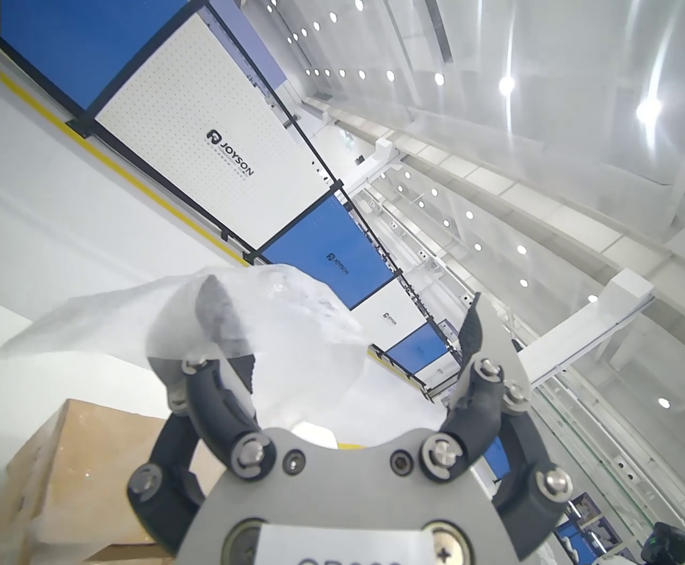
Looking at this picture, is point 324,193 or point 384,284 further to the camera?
point 384,284

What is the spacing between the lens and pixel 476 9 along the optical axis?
597.2 cm

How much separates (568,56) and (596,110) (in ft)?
4.570

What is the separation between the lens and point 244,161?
6.504 feet

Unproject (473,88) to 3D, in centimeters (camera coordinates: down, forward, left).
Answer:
(-601.4, 755.9, -383.0)

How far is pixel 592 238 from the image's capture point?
253.53 inches

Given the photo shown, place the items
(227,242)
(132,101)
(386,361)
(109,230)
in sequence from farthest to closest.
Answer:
(386,361), (227,242), (132,101), (109,230)

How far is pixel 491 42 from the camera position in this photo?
20.542 feet

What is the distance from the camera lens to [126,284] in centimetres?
123.4

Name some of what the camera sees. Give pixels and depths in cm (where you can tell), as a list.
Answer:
- clear film [299, 321]
- round ceiling lamps [505, 84]: 670.8 cm

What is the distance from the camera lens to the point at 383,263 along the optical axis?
3199mm

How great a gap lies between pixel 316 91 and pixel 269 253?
40.520ft

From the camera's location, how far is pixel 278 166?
2.088m

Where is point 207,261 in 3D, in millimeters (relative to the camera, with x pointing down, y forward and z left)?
(-165, 1939, 1086)

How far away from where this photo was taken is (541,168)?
7.432m

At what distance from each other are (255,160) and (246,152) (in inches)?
3.27

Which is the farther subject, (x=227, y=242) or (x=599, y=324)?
(x=599, y=324)

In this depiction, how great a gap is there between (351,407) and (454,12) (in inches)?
392.11
